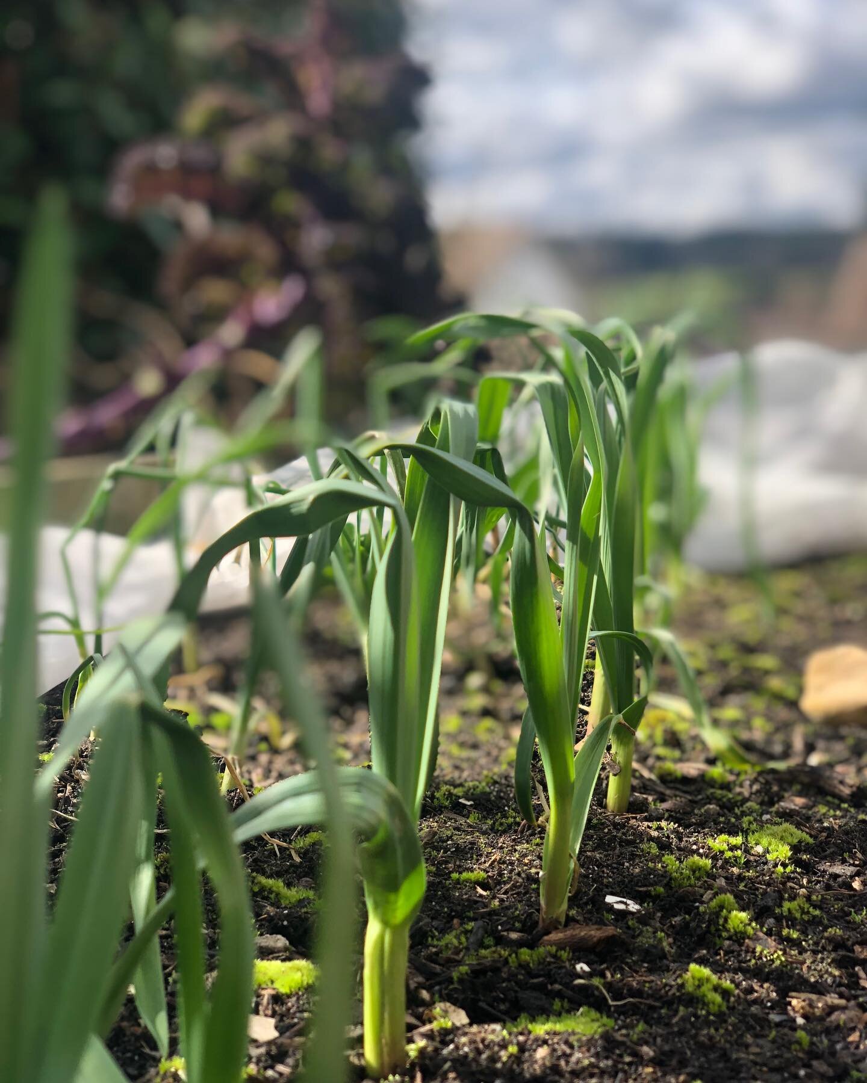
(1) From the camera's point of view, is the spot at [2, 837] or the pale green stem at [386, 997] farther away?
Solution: The pale green stem at [386, 997], by depth.
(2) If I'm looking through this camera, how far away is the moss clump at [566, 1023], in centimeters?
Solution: It's 56.7 centimeters away.
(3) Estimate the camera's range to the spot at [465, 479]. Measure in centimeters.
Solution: It's roughly 52.8 centimeters from the lens.
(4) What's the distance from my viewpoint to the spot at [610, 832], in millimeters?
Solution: The camera is 662 millimeters from the spot at [610, 832].
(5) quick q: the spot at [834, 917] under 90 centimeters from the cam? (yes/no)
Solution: yes
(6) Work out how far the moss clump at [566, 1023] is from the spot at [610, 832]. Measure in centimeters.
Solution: About 11.3 centimeters apart.
